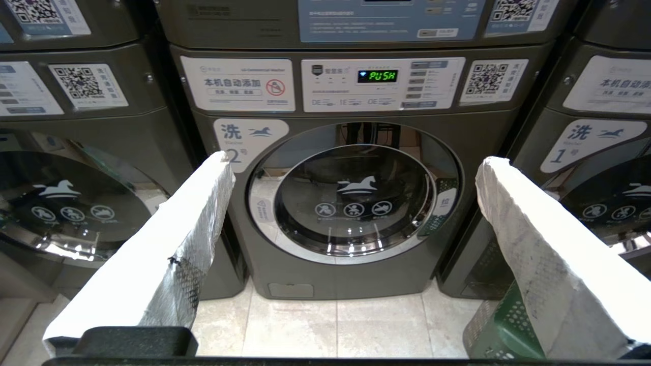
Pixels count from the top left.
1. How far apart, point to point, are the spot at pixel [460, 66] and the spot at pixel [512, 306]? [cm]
80
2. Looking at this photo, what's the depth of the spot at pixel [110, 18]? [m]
0.51
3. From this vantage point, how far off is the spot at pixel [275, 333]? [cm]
118
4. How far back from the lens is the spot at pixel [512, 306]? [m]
1.02
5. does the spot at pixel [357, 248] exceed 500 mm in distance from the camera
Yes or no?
yes
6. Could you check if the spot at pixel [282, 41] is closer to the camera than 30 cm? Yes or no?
no
